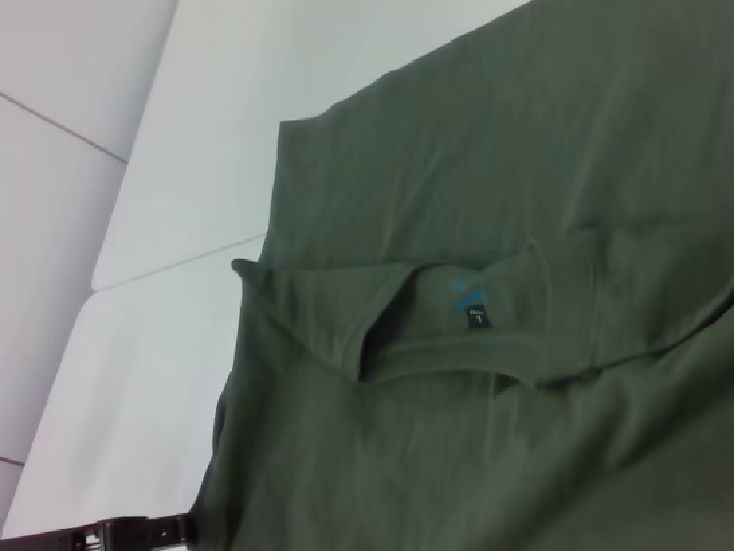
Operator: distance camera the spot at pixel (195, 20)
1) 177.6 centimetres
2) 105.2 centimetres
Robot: 2)
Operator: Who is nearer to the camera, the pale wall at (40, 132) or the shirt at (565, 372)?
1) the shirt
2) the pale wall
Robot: 1)
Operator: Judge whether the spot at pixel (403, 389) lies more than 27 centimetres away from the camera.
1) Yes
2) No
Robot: 1)
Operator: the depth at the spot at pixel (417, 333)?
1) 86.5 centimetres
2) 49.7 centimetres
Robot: 2)
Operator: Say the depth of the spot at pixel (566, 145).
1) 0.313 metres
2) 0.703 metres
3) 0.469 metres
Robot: 3)
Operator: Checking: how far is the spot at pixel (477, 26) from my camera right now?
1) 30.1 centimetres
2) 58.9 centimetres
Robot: 2)
